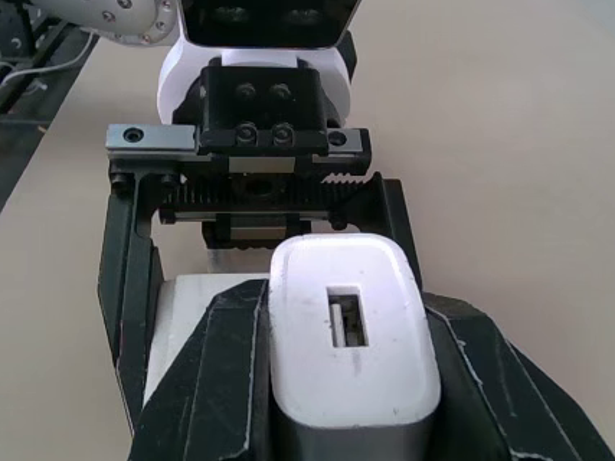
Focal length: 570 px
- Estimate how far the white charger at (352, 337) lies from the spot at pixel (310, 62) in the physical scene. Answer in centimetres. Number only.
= 12.4
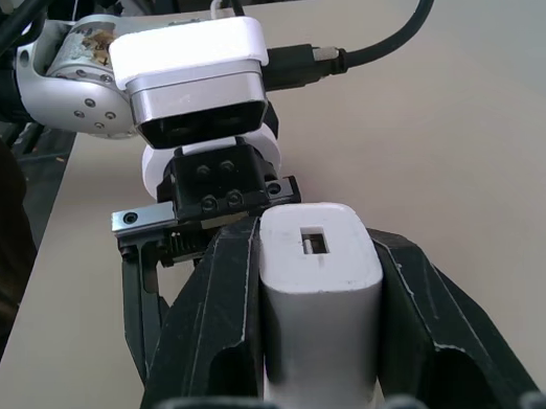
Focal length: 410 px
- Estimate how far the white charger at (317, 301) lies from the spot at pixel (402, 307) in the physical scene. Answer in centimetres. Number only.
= 1.4
